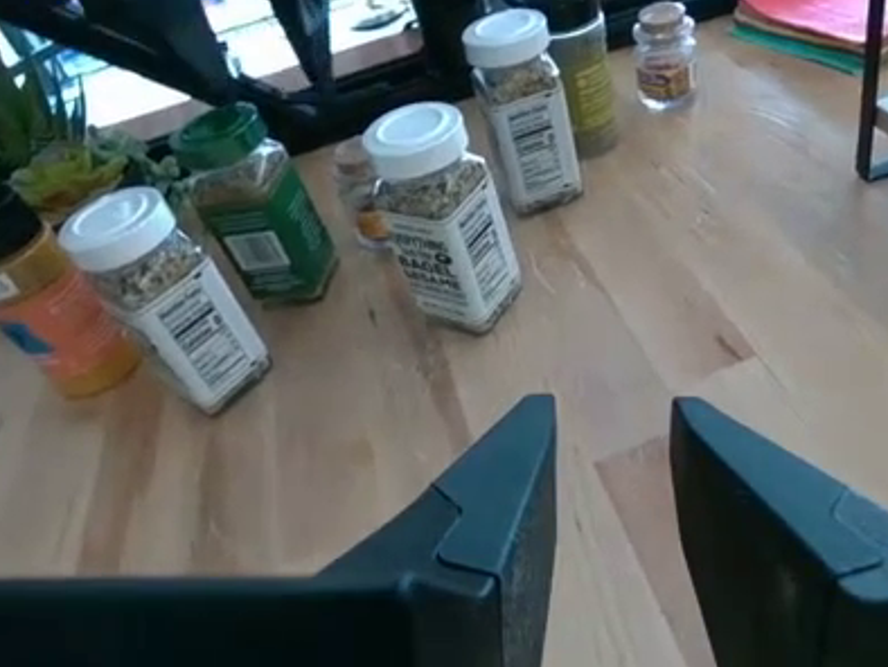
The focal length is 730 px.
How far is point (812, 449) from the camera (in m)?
0.28
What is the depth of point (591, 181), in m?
0.45
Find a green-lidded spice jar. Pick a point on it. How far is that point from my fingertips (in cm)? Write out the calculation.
Where the fingertips would meet: at (618, 426), depth: about 10.9 cm
Green-lidded spice jar: at (251, 203), depth: about 37.0 cm
Ahead = object depth - fingertip depth = 37.0 - 10.9 = 26.1 cm
Right of the fingertips: about -16.1 cm
Down from the fingertips: about -6.8 cm
Straight-line distance = sqrt(ahead^2 + right^2 + down^2) = sqrt(26.1^2 + (-16.1)^2 + (-6.8)^2) = 31.4 cm
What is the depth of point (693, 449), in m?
0.09
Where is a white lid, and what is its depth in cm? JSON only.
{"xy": [120, 226], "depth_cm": 30.4}
